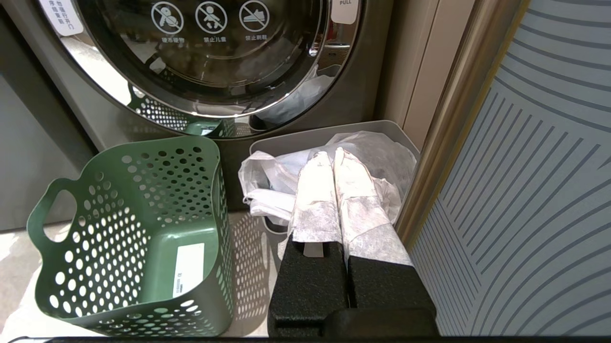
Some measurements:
Q1. As seen in the photo, which lies farther from the camera: the surface at (500,259) or the white bag at (272,186)? Use a full sentence.
A1. Ranking the surface at (500,259) and the white bag at (272,186) by depth, the farther comes out as the white bag at (272,186).

Q2. Work out how far the grey bin at (400,136) is from the camera's viewpoint. (Unit: millimetres) Use a full sentence.
A2. The distance between the lens and the grey bin at (400,136) is 718 mm.

Q3. hey which is further back, the surface at (489,325) or the surface at (549,97)
Use a full sentence.
A3. From the camera's viewpoint, the farther of the surface at (489,325) and the surface at (549,97) is the surface at (489,325).

